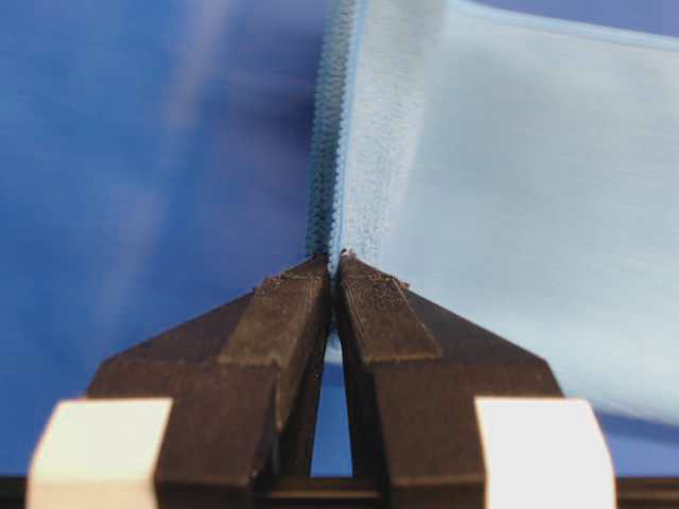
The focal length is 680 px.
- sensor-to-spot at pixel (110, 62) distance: 25.4 centimeters
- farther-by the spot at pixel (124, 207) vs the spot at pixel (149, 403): 15.7 centimeters
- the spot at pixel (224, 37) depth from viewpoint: 25.2 centimeters
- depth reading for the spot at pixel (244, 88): 24.5 centimeters
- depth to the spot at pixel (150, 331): 22.0 centimeters
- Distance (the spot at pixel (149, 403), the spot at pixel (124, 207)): 16.8 centimeters
